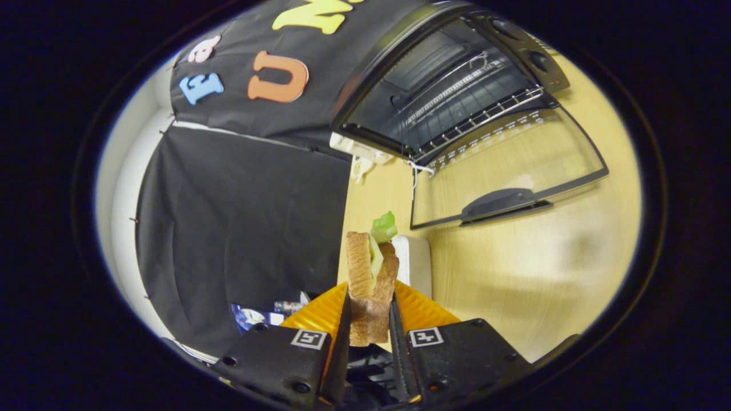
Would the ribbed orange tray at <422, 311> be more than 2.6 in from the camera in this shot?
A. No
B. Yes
B. Yes
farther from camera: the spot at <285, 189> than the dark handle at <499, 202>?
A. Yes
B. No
A. Yes
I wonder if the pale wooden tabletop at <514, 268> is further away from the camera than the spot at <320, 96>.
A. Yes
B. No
B. No
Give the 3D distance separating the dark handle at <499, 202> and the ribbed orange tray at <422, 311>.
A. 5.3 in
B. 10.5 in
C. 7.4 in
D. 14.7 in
C. 7.4 in
